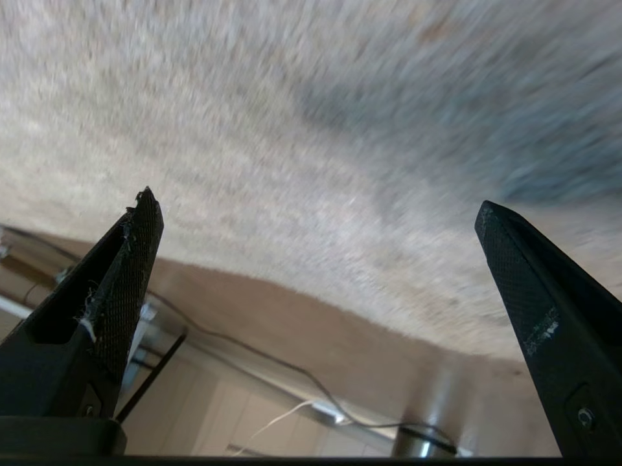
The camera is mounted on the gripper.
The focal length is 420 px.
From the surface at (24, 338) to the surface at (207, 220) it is 24cm.
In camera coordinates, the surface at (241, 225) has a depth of 30cm.
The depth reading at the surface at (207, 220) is 32cm.
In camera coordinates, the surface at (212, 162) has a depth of 23cm.
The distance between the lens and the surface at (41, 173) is 38cm.
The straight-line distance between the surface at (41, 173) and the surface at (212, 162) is 26cm.
